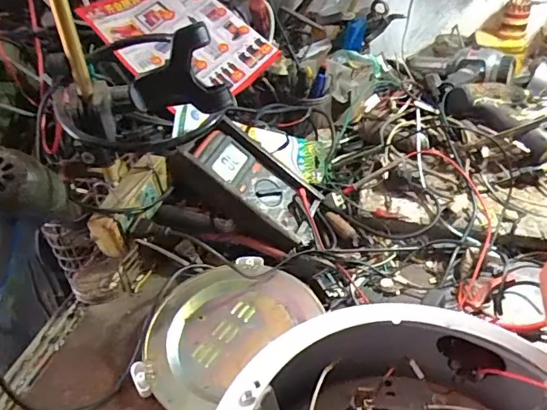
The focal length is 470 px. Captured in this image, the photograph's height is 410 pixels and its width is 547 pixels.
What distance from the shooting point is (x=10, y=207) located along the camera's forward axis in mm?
403

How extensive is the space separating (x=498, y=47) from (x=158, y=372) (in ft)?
2.947

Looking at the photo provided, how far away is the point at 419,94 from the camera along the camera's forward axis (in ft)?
2.862

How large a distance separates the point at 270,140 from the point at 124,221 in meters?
0.310

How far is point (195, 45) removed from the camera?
1.225 feet

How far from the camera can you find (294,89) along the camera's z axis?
2.754 ft

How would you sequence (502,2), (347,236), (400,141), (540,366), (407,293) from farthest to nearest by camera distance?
(502,2) → (400,141) → (347,236) → (407,293) → (540,366)

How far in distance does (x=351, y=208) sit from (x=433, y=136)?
0.212 m

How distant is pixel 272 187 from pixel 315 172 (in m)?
0.108

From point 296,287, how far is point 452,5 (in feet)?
2.621

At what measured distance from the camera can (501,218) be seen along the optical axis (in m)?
0.661

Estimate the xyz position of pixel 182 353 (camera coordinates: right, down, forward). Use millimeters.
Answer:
(-102, 165, 519)

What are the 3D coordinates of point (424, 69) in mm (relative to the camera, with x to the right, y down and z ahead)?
(324, -292, 1003)

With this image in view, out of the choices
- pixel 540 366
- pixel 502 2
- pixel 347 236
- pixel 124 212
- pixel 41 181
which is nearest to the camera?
pixel 540 366

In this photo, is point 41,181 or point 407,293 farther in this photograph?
point 407,293

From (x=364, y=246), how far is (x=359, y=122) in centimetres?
27.2

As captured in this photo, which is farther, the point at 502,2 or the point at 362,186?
the point at 502,2

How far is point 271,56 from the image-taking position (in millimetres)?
799

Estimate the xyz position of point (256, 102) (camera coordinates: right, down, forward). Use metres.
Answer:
(-0.034, -0.204, 0.934)

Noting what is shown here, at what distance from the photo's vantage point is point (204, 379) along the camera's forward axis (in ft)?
1.641

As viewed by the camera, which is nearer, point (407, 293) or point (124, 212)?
point (124, 212)

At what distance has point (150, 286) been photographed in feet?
2.039

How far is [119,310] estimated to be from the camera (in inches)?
23.35
